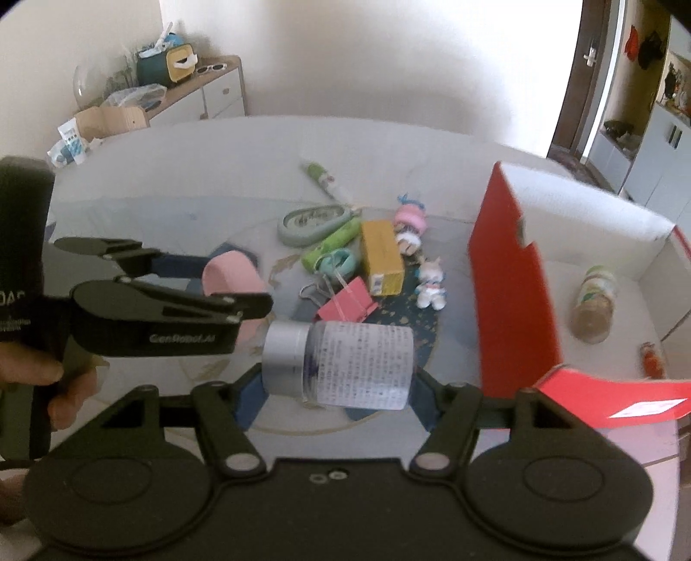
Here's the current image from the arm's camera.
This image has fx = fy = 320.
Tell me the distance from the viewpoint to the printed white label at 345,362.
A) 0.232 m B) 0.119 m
B)
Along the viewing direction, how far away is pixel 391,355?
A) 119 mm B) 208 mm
A)
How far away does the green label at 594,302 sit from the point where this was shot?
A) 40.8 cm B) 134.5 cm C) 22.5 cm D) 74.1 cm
C)
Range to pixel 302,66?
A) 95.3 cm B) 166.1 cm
A)
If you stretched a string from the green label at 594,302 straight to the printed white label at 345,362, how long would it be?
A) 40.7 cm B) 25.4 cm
B)
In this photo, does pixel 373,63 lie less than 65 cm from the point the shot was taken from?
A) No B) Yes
A)
